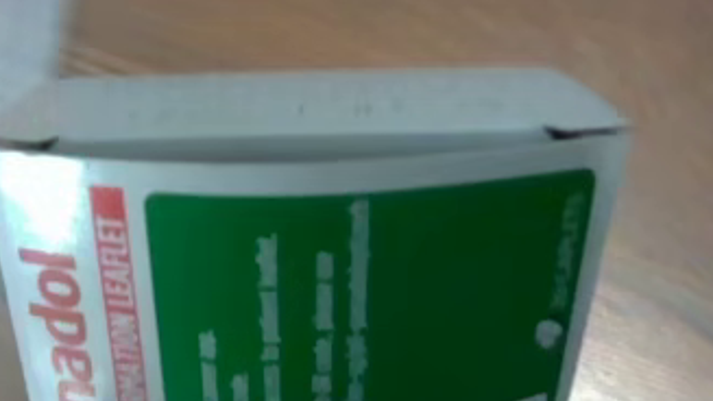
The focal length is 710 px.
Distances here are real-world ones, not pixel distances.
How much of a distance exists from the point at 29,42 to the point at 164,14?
2.47 inches

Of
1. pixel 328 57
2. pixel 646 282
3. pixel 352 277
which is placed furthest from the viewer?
pixel 646 282

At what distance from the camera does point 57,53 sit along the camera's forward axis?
0.970 ft

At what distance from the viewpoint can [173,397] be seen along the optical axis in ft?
0.197

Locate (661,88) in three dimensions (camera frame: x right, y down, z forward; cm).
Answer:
(11.7, -4.3, 29.3)

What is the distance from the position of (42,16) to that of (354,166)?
284 mm

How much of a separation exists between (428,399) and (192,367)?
0.021 metres

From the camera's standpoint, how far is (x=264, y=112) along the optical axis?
0.199 feet

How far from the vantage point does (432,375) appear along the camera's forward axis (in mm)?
61

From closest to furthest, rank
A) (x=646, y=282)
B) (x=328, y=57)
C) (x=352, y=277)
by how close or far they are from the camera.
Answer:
(x=352, y=277) → (x=328, y=57) → (x=646, y=282)

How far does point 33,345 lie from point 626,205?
282 mm

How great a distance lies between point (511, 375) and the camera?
6.3 centimetres

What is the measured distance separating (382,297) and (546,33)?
25.2cm

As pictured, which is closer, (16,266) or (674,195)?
(16,266)

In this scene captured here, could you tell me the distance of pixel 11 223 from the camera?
55mm

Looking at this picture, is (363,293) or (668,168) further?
(668,168)

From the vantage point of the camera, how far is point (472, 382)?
6.2 centimetres

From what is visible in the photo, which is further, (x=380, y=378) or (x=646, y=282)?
(x=646, y=282)

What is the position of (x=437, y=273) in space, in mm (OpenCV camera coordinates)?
(6, 6, 57)

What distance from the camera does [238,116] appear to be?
0.060 meters

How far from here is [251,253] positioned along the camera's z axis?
55 mm

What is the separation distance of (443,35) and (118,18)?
0.134 meters

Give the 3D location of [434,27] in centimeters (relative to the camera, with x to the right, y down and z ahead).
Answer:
(3.0, -6.8, 28.9)
